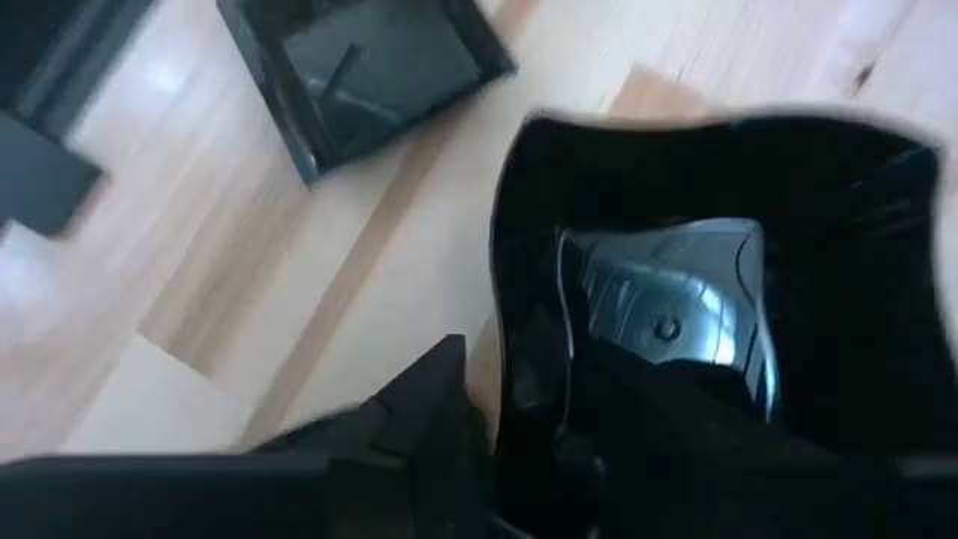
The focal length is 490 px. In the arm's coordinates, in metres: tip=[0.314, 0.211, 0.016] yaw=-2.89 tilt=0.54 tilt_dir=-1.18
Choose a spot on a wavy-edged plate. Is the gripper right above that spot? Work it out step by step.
Wavy-edged plate: at (838, 225)
Going straight down, the gripper lands at: (525, 356)
Offset right in the picture ~ 0.067 m
Offset up in the picture ~ 0.027 m
Picture right, in the arm's axes = (cos(yaw), sin(yaw)) = (cos(-2.89), sin(-2.89)) = (-0.969, -0.249)
Picture up, in the arm's axes = (-sin(yaw), cos(yaw)) = (0.249, -0.969)
Move = offset right * picture right + offset up * picture up = 0.067 * (-0.969, -0.249) + 0.027 * (0.249, -0.969) = (-0.058, -0.043) m
Goal = tip + move = (0.314, 0.211) + (-0.058, -0.043) = (0.256, 0.168) m
Length of the move = sqrt((-0.058)**2 + (-0.043)**2) = 0.072 m
Lined up (within 0.02 m)? 0.072 >= 0.02, so no
